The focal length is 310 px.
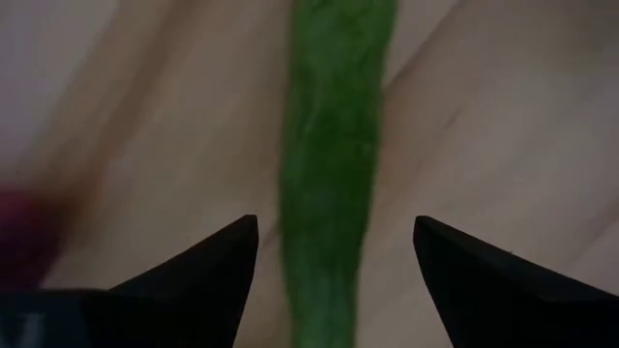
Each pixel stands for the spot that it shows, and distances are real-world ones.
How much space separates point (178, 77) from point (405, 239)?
0.12 metres

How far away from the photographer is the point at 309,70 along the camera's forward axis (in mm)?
116

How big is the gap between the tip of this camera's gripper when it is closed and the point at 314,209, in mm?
25

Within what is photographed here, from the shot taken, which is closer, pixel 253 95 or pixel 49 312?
pixel 49 312

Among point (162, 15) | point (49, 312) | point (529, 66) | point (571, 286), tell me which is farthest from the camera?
point (529, 66)

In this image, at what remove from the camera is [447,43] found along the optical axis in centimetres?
12.4

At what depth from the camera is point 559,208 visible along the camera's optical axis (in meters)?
0.15

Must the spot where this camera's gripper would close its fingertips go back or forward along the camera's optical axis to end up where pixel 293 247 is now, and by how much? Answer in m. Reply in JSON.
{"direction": "forward", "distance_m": 0.027}

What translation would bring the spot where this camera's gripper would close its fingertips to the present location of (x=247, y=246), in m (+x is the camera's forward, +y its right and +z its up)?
(-0.019, -0.029, -0.001)

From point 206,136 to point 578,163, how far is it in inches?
6.75

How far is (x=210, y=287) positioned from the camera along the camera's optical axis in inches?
2.59

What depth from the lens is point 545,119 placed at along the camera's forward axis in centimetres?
13.9

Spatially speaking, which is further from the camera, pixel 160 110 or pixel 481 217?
pixel 481 217

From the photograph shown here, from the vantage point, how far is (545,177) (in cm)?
14.8

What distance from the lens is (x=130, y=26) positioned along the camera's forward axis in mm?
108

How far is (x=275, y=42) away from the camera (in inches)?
4.54

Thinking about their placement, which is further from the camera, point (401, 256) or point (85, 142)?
point (401, 256)

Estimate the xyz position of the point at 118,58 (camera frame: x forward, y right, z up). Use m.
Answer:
(0.110, -0.069, 0.042)

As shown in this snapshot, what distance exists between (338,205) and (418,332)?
9.1cm

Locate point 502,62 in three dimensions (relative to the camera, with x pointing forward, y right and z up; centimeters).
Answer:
(12.9, 7.9, 4.8)

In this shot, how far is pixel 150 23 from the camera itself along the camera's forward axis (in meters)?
0.11

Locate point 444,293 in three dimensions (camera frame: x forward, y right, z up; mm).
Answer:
(88, 38, -33)

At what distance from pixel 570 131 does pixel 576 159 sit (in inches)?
0.59

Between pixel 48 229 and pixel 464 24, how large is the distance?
0.594 ft

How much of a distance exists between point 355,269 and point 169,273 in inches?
3.94

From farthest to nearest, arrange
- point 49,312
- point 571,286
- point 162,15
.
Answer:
1. point 162,15
2. point 571,286
3. point 49,312

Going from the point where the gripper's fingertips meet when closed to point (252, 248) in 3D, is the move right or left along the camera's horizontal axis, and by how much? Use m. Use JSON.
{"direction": "left", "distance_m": 0.028}
